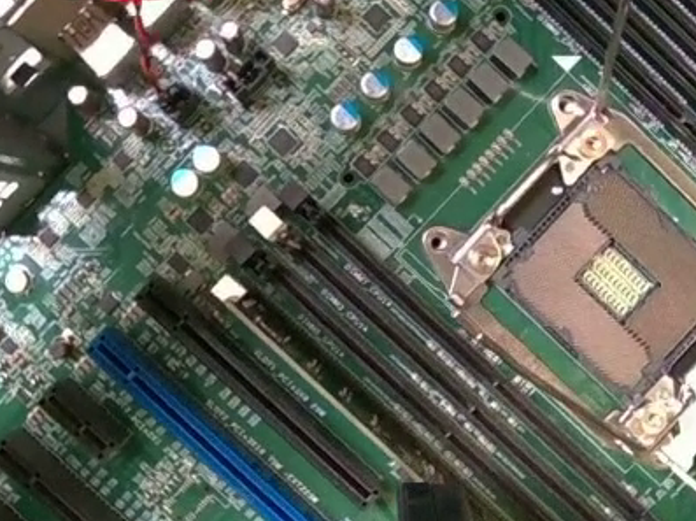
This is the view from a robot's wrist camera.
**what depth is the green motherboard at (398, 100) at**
It's roughly 8.0 inches from the lens.

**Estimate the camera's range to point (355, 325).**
Estimated at 8.1 inches.

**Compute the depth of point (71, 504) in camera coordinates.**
Approximately 8.0 inches.

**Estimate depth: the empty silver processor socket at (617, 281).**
Roughly 8.1 inches from the viewpoint.

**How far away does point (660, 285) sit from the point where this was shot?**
Point (660, 285) sits about 8.0 inches away.

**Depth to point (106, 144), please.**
It's 8.1 inches away.

